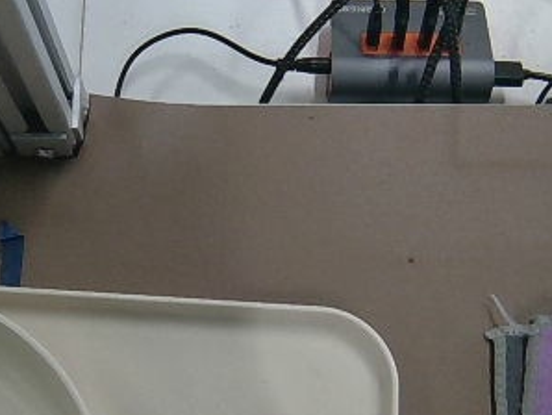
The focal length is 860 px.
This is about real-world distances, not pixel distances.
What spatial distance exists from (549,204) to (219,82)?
0.221 meters

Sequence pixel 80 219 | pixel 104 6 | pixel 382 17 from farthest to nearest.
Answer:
pixel 104 6
pixel 382 17
pixel 80 219

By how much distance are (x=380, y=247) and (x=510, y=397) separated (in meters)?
0.087

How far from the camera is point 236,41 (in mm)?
553

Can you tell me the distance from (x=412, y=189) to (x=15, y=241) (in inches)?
7.40

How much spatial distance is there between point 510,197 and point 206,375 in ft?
0.540

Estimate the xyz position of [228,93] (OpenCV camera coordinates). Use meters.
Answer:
(-0.030, -0.070, 0.539)

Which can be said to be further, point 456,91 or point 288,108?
point 456,91

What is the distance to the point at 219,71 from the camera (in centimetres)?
54.4

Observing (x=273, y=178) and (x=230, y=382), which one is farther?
(x=273, y=178)

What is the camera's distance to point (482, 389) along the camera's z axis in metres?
0.382

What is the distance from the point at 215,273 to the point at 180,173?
0.052 meters

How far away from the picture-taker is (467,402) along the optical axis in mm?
380

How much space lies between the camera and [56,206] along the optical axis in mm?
401

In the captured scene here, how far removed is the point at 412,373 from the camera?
383mm

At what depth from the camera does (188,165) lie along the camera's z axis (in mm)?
411

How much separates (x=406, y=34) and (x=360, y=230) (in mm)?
165

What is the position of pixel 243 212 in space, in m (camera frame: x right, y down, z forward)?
(-0.015, 0.002, 0.405)

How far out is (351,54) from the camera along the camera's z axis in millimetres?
519

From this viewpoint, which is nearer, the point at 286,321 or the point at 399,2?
the point at 286,321

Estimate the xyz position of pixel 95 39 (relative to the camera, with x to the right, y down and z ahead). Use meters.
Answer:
(-0.115, -0.106, 0.549)

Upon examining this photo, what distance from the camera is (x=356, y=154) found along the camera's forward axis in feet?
1.370

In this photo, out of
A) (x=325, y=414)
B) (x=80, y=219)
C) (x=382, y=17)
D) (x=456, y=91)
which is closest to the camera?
(x=325, y=414)
